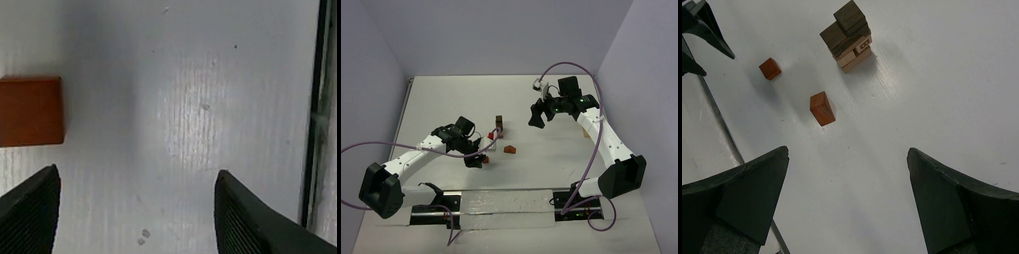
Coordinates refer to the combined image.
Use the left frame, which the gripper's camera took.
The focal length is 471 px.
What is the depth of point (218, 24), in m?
0.227
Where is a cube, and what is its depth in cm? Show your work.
Pixel: (28, 112)
Endpoints: (27, 77), (30, 146)
Size in the image = √((30 − 27)² + (146 − 77)²) = 69 px
True size ≈ 3.1 cm
Distance from the camera = focal length × true size / size in the image = 471 × 3.1 / 69 = 21.2 cm
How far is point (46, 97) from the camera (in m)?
0.210
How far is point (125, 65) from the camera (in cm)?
22.5
